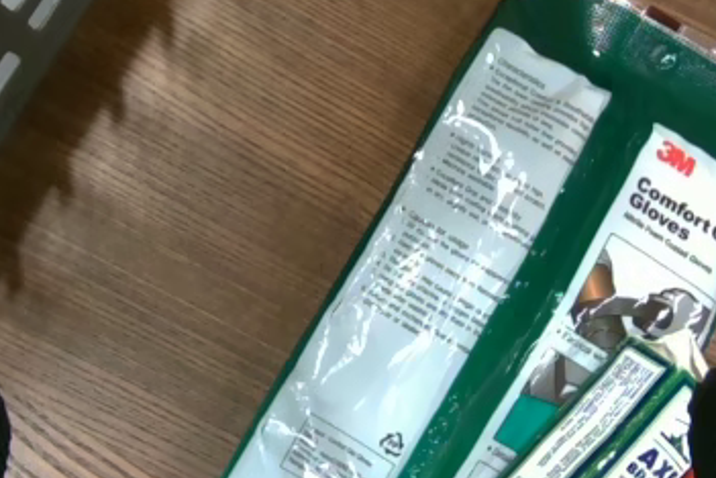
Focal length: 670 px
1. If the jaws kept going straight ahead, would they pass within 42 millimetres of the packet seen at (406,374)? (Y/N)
N
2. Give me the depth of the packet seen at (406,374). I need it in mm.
232
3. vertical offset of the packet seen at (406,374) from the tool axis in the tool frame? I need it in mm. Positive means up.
-92
